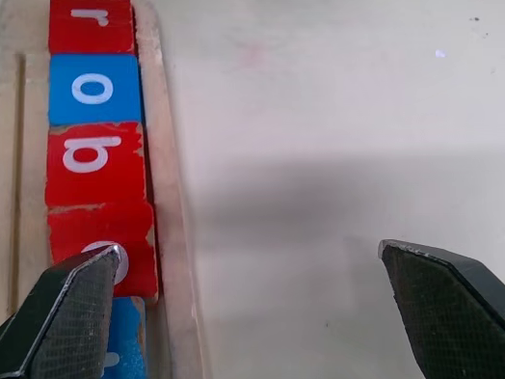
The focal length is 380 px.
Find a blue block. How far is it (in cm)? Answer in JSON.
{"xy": [105, 83], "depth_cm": 12.9}
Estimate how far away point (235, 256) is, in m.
0.126
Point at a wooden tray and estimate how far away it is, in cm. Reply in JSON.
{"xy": [17, 256], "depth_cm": 11.0}
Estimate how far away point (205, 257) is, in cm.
12.4
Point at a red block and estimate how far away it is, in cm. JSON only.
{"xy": [96, 24], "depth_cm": 13.9}
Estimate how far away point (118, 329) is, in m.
0.100
